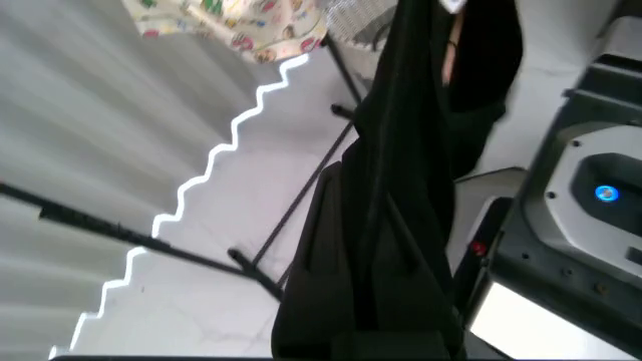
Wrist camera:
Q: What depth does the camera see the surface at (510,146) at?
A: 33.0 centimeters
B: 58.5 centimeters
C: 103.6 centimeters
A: C
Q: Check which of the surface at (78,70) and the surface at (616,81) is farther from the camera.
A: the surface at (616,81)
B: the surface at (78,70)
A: B
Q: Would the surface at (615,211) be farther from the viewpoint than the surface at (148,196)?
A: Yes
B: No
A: B
